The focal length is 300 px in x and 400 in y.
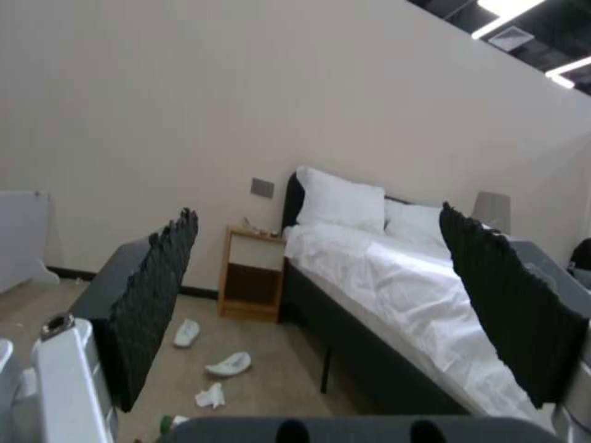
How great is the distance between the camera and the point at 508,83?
2.851 m

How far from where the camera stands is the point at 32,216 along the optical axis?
5.653ft

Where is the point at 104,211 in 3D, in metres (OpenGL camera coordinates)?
(-1.275, 0.048, -1.998)

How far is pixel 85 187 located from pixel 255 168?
1.128 meters

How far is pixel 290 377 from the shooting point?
4.742 ft

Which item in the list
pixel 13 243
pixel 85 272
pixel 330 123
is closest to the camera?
pixel 13 243

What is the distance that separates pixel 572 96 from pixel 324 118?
2773mm

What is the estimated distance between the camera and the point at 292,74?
7.485ft

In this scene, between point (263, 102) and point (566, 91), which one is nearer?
point (263, 102)

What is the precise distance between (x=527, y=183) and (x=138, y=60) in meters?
3.659

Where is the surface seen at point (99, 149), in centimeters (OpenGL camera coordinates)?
(-128.8, 35.0, -196.2)

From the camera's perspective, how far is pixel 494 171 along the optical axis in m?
2.935

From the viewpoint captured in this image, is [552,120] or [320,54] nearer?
[320,54]

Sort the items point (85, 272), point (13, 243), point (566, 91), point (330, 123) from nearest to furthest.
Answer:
1. point (13, 243)
2. point (85, 272)
3. point (330, 123)
4. point (566, 91)

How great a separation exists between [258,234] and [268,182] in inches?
17.22

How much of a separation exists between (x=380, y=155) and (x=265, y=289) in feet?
4.265

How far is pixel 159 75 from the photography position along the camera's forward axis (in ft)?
6.669

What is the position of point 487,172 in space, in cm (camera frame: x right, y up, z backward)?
(187.1, 35.4, -291.1)

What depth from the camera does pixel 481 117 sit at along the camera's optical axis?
2809 mm

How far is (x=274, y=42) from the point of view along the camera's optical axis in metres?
2.218

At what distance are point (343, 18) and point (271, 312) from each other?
1.769 m

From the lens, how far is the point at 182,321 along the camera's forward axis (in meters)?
1.745
